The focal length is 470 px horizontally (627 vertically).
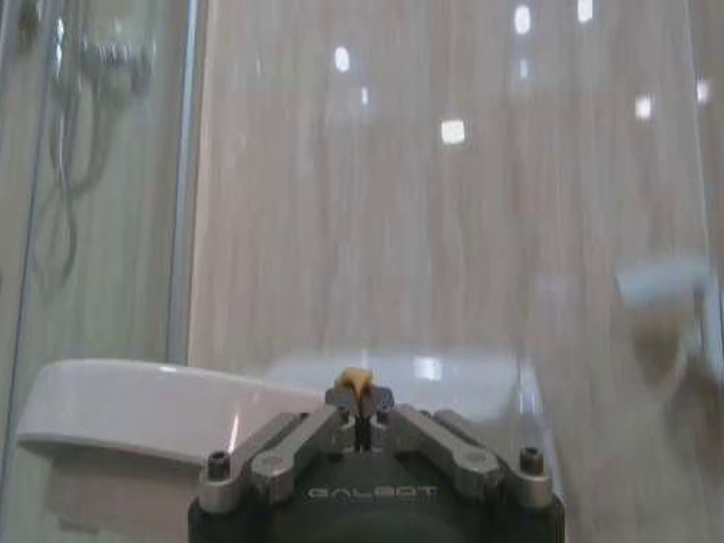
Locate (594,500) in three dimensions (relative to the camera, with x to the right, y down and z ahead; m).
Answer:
(0.387, 0.287, 0.797)

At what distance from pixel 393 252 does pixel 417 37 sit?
35.7cm

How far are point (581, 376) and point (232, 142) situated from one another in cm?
85.9

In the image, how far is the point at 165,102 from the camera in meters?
1.176

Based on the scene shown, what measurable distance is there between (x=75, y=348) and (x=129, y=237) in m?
0.220

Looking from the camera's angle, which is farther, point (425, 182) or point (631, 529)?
point (425, 182)

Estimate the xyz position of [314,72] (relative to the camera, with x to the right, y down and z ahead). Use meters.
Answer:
(-0.112, -0.352, 1.086)

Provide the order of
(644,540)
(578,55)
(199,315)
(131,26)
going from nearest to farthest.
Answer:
1. (644,540)
2. (578,55)
3. (199,315)
4. (131,26)

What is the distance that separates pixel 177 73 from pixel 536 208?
2.986 ft

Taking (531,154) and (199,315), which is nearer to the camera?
(531,154)

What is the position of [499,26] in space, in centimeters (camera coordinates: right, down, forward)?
(28.0, -37.5, 95.3)

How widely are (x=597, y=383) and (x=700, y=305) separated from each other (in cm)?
20.0

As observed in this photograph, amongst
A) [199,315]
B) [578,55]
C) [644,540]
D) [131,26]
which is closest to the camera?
[644,540]

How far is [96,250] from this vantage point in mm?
945

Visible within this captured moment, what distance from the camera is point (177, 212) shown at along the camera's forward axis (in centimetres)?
113.0

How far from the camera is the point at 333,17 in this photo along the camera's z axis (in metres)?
1.086

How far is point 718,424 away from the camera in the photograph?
736 millimetres

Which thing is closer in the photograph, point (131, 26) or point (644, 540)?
point (644, 540)

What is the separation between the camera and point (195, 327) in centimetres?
109.9

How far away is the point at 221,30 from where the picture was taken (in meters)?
1.203

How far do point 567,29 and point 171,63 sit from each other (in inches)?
37.29

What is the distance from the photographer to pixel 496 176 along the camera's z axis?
924 millimetres

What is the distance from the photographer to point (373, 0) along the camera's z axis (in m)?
1.055
